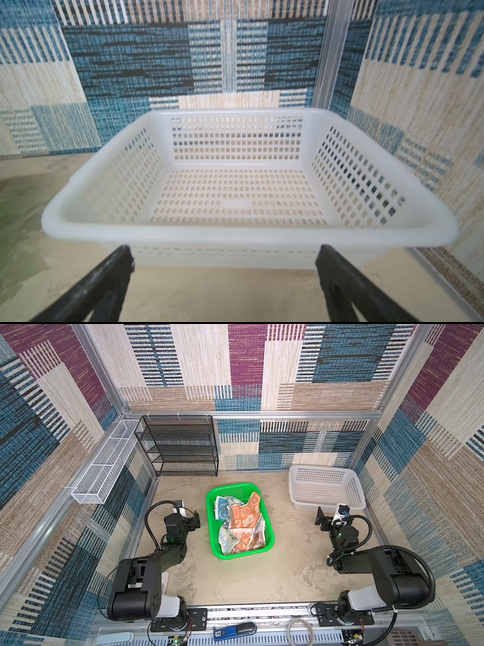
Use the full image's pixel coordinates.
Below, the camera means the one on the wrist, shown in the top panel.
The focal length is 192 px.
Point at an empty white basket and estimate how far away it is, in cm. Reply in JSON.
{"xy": [250, 232], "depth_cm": 14.4}
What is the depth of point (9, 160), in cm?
44.6
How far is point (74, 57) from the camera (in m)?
0.414
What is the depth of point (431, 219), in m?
0.153
